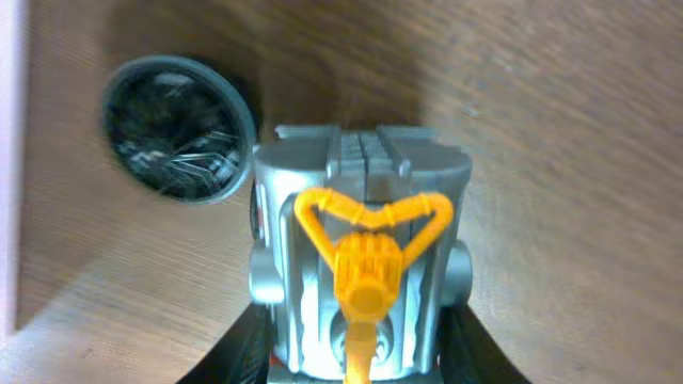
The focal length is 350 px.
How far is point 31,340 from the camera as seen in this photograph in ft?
0.64

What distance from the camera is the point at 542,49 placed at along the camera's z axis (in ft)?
0.42

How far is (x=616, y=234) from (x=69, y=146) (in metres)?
0.25

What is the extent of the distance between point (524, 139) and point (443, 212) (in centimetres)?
10.0

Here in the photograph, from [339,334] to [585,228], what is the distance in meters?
0.15

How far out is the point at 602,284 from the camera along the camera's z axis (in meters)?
0.18

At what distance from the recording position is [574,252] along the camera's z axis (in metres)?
0.17

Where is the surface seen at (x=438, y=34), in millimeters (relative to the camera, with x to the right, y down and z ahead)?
(36, -57, 126)

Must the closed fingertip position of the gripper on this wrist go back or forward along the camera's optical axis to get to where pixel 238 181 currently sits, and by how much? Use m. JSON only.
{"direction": "forward", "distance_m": 0.032}

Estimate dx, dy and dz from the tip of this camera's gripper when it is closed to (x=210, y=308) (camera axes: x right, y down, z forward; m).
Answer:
(-0.068, 0.028, 0.088)

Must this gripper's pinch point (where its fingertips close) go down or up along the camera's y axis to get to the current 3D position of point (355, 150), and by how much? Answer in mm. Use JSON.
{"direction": "up", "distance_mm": 44}

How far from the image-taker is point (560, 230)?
161mm

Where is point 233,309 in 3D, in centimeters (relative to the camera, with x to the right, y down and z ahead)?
(-5.6, 6.3, 18.3)

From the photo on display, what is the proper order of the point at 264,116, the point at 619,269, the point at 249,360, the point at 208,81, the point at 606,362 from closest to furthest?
the point at 249,360 → the point at 208,81 → the point at 264,116 → the point at 619,269 → the point at 606,362

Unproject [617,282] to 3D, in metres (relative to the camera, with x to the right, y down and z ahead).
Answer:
(0.142, 0.047, 0.175)

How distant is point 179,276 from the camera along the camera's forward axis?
0.570ft

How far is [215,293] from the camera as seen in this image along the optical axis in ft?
0.59

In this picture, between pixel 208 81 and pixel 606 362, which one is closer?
pixel 208 81

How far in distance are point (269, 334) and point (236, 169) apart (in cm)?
6.5

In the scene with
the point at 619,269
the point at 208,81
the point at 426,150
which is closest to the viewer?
the point at 426,150

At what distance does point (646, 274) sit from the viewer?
0.17 meters

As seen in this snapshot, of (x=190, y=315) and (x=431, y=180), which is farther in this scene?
(x=190, y=315)

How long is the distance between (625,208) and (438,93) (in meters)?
0.10

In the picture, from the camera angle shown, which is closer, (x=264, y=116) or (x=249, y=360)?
(x=249, y=360)

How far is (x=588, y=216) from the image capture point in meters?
0.16

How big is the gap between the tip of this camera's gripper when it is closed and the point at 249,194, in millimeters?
77

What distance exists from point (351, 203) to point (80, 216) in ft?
0.51
